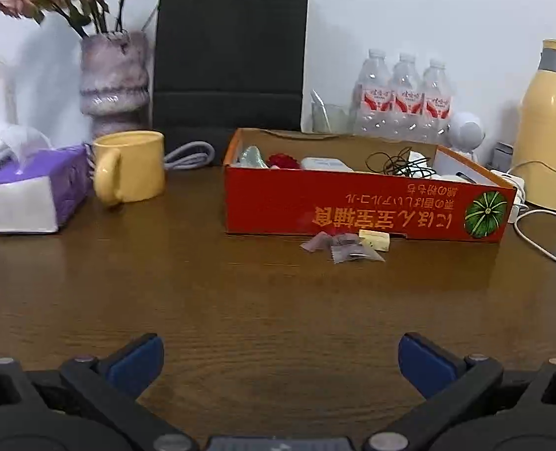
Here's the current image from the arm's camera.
Give the 3D distance separating the wooden table seen at (235, 310) and the small yellow block seen at (375, 241). Don't use digits.
One hundred sixty-three millimetres
What depth would a depth sensor at the camera report for the small yellow block seen at (375, 241)? Don't use digits.
Three hundred fifty-four millimetres
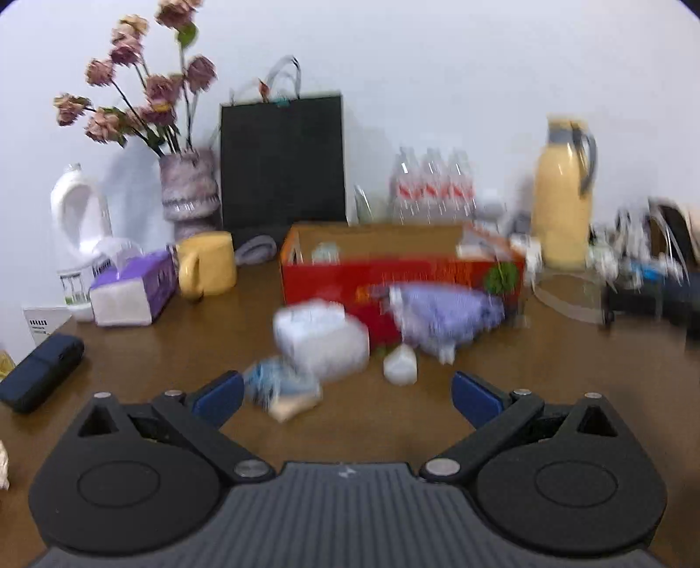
Give the 3D distance separating the small white bottle seen at (400, 365) and the box seen at (393, 276). Don't use digits.
One hundred forty-three millimetres
What depth would a depth sensor at the camera report for the box seen at (393, 276)? Don't use digits.
Three hundred ninety-three millimetres
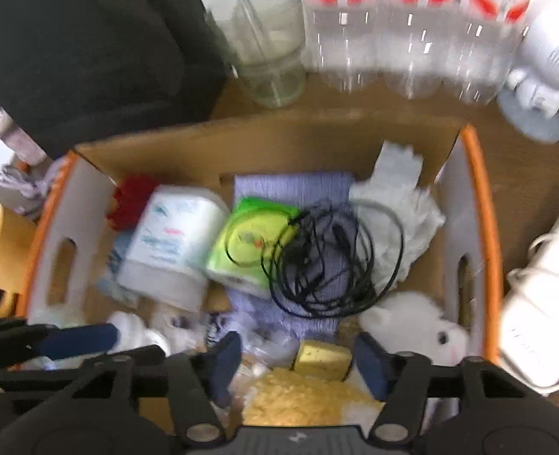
Give the 3D distance separating the white plush toy seen at (419, 327) and the orange-rimmed cardboard box seen at (486, 211). Don't use digits.
Seventy-three millimetres
What depth would a depth sensor at the camera report for the white tissue pack seen at (170, 241)? Don't use digits.
Two hundred sixteen millimetres
